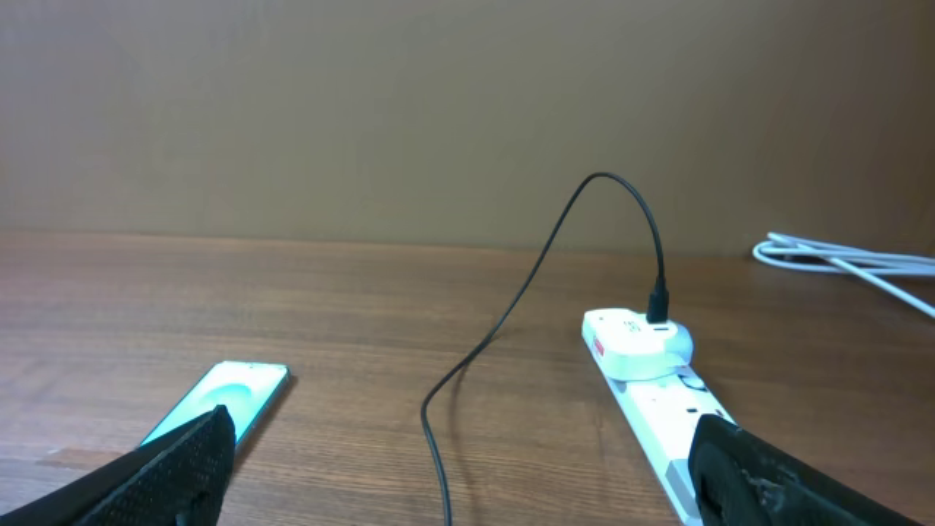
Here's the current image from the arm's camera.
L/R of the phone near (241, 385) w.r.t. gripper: left
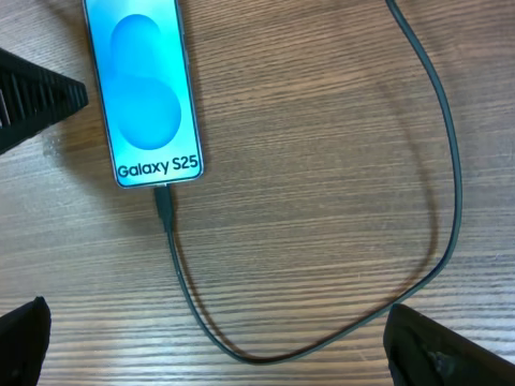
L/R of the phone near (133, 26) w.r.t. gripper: left
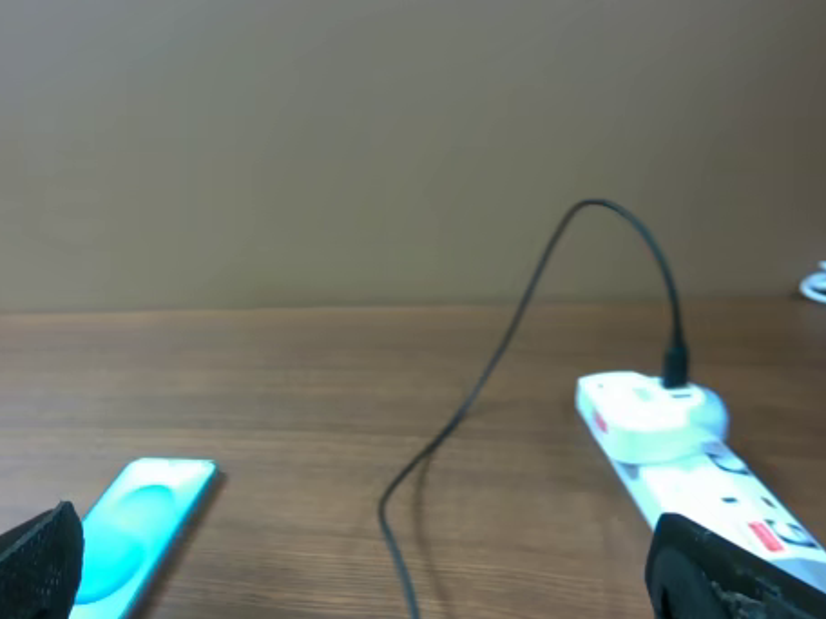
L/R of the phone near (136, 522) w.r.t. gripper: left
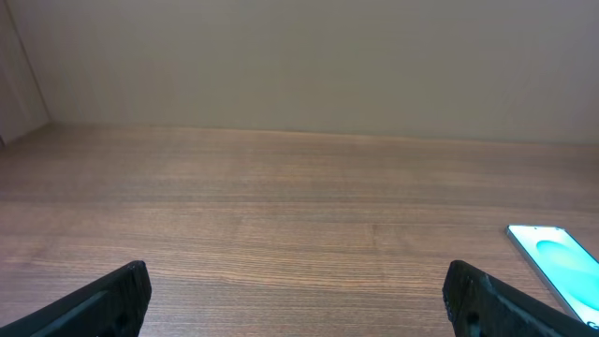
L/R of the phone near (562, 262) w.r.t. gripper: right
